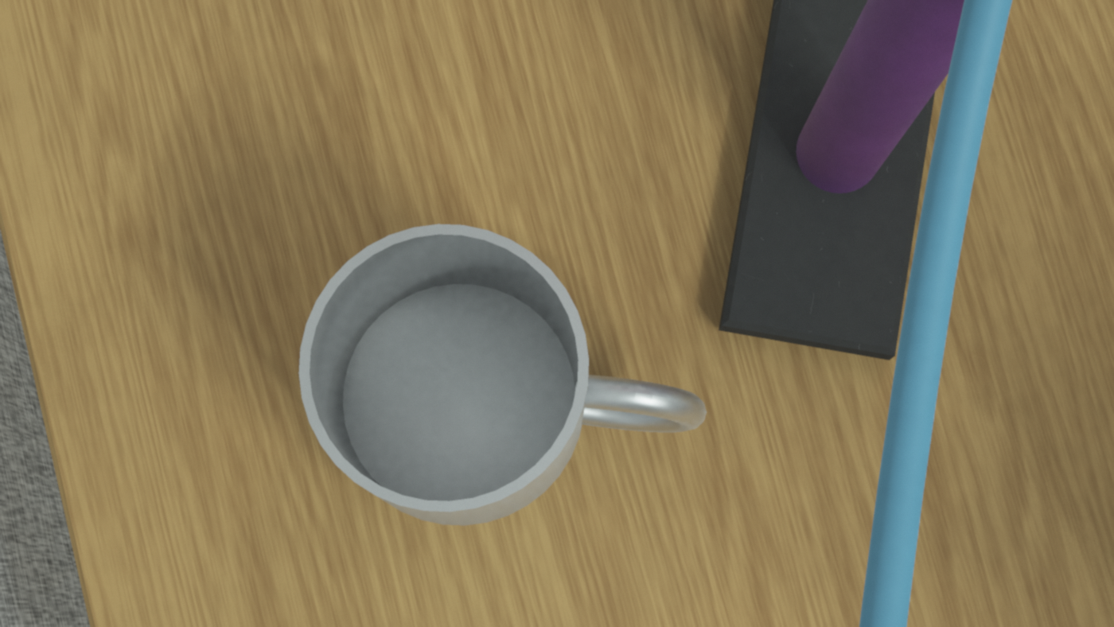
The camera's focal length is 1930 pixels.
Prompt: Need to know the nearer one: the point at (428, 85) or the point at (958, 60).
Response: the point at (958, 60)

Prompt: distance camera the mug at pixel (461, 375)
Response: 63.2cm

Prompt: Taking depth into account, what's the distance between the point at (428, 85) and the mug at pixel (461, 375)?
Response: 10.0cm

